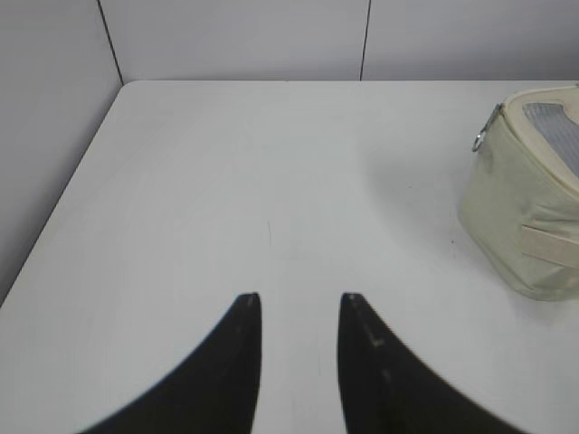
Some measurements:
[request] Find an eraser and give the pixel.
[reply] no eraser in this image
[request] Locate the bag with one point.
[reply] (525,217)
